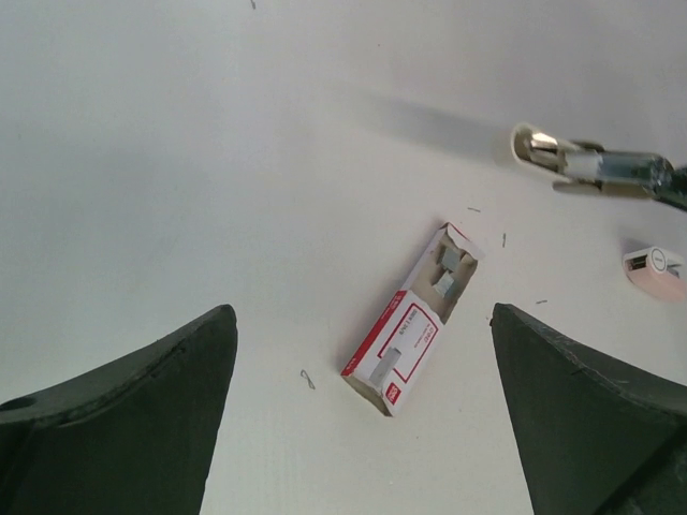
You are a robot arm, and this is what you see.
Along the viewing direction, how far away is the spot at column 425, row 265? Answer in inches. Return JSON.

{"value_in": 12.4}

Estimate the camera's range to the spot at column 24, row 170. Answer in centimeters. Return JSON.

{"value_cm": 23.0}

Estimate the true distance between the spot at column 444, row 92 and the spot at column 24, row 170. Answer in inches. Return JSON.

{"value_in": 11.5}

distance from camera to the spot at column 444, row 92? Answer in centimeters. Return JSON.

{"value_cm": 37.6}

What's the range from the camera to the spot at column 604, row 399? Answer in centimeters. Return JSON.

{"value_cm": 7.6}

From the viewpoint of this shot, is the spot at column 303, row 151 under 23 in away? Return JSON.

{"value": true}

